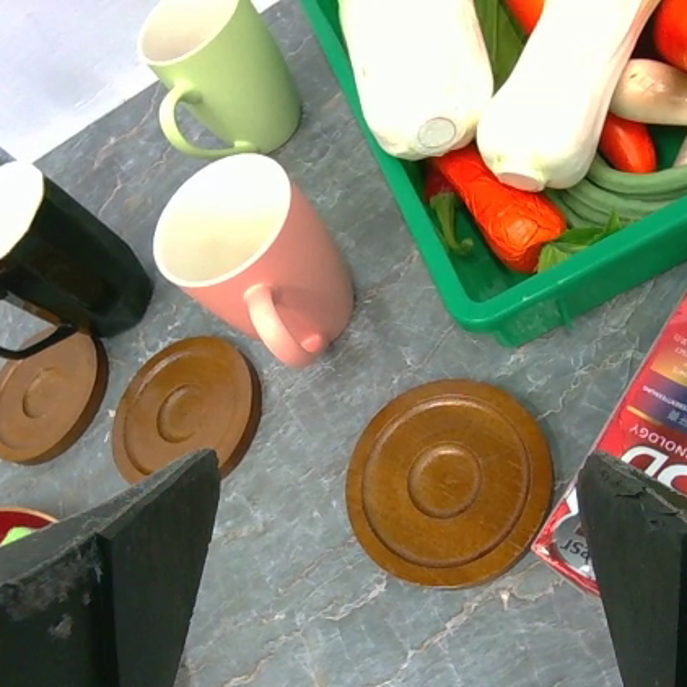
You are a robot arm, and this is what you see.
To end up at the wooden coaster at x=46, y=394, should the brown coaster at x=448, y=487 be nudged left or right?
left
Based on the image, is the brown coaster at x=448, y=487 more than 6 inches across? Write 1 for yes and 0 for no.
0
